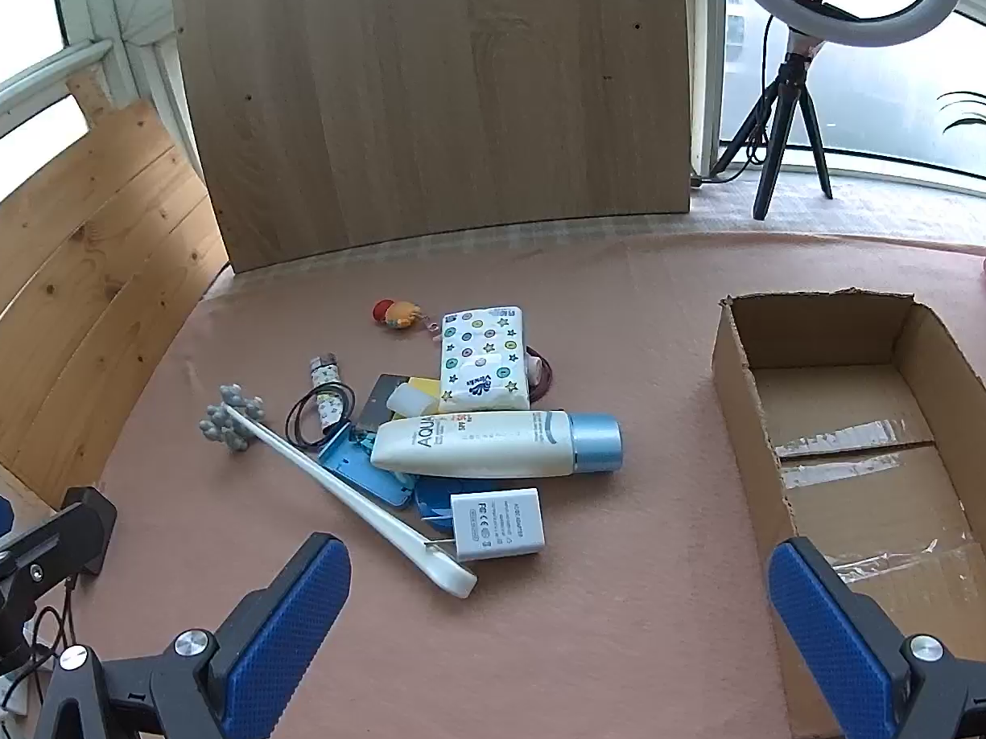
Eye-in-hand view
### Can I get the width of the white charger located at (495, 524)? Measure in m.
0.047 m

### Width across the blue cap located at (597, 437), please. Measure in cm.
2.8 cm

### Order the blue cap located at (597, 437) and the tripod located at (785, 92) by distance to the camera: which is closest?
the blue cap

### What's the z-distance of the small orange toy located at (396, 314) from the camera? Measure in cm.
39.5 cm

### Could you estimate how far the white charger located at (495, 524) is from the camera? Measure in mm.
252 mm

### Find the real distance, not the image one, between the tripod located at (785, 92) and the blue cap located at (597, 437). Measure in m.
0.440 m

